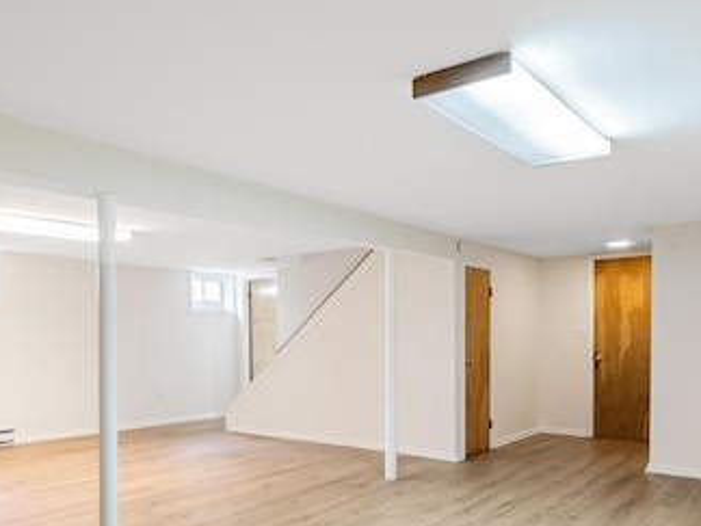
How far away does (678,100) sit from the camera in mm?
2861

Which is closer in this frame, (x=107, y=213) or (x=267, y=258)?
(x=107, y=213)

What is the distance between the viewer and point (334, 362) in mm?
7166

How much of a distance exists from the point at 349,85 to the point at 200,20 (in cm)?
74

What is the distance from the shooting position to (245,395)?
7.76 metres

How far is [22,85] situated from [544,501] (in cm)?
471

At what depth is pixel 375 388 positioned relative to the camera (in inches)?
270

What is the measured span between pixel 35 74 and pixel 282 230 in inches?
94.7

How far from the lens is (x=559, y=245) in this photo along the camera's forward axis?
24.3 feet

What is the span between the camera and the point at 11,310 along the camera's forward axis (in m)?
6.67

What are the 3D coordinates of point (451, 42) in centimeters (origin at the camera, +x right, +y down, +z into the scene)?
(31, -73, 217)

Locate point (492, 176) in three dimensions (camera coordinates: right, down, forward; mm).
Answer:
(839, -511, 3952)

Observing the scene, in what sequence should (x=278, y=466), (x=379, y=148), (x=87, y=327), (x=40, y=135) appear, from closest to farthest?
(x=40, y=135) < (x=379, y=148) < (x=278, y=466) < (x=87, y=327)

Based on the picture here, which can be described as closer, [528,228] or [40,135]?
[40,135]

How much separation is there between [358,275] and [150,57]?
513cm

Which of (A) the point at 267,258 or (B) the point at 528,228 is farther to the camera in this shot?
(A) the point at 267,258

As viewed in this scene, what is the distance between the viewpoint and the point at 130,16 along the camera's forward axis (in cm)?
184

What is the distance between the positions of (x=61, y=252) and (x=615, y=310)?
7063 mm

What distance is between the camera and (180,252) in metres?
7.08

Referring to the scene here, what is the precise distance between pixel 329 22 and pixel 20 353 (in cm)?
652

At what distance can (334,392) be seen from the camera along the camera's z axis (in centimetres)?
713

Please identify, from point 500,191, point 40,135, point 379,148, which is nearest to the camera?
point 40,135

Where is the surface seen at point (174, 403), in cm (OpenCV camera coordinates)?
(-277, 220, 856)
